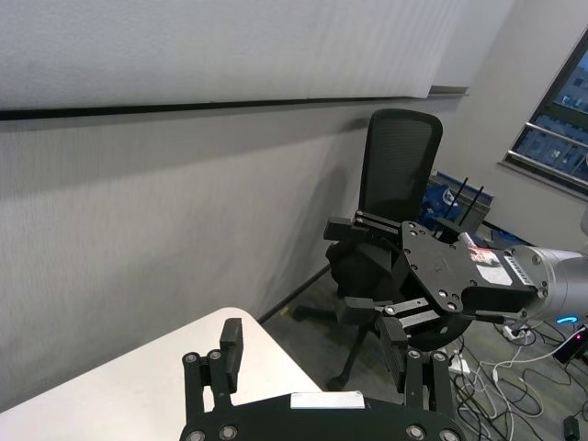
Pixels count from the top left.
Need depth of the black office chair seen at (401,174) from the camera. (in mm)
Estimated at 1238 millimetres.

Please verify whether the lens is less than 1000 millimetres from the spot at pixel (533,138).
No

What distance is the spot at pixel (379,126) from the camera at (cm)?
It's about 116.8 centimetres away.

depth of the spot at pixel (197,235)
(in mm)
Around 860 millimetres.

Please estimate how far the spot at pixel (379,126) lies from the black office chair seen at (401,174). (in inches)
Approximately 7.3 inches.

